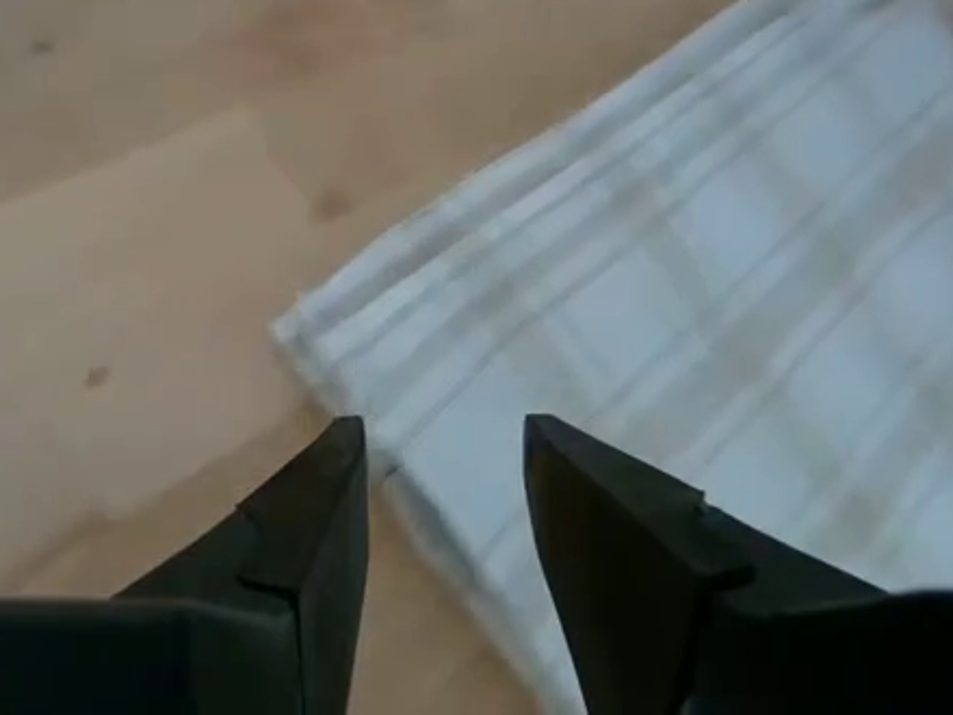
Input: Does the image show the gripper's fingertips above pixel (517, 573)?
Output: yes
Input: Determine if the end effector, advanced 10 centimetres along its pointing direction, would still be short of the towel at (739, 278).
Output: yes
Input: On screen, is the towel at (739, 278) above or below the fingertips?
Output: above
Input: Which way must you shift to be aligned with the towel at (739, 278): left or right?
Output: right
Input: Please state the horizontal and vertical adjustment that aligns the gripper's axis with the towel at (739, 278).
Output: 14.3 centimetres to the right, 2.4 centimetres down
